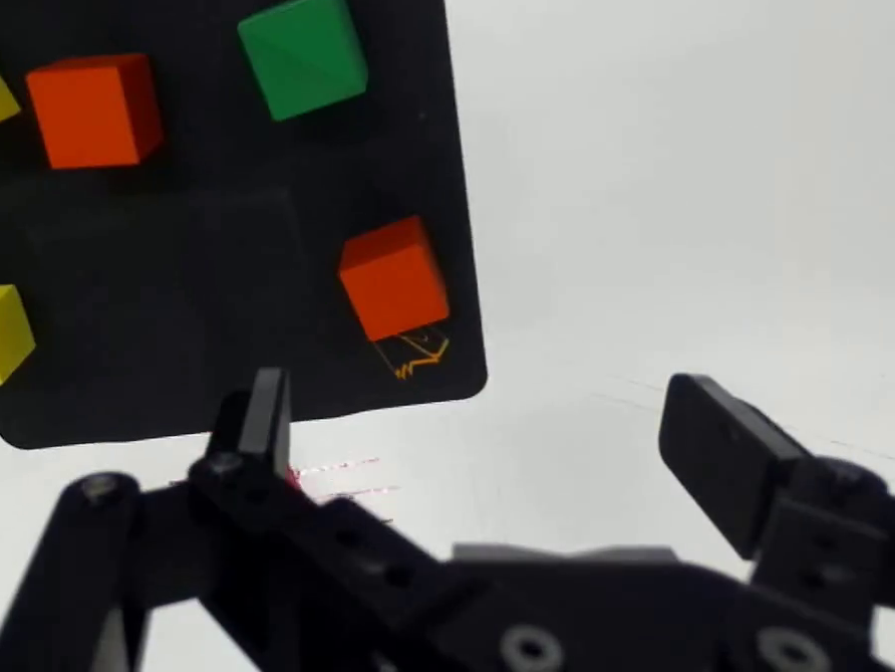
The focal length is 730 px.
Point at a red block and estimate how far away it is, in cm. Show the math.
Location: (92, 90)
Edge pixels: (39, 123), (156, 101)
Apparent span = sqrt((156 - 39)^2 + (123 - 101)^2) = 119 px
Actual span ≈ 6.2 cm
Depth = focal length * actual span / apparent span = 730 * 6.2 / 119 = 38.0 cm
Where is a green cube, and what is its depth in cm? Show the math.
Location: (302, 47)
Edge pixels: (287, 2), (322, 106)
Apparent span = sqrt((322 - 287)^2 + (106 - 2)^2) = 110 px
Actual span ≈ 4.9 cm
Depth = focal length * actual span / apparent span = 730 * 4.9 / 110 = 32.5 cm
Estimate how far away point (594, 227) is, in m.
0.440
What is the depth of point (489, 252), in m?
0.451
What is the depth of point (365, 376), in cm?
49.9
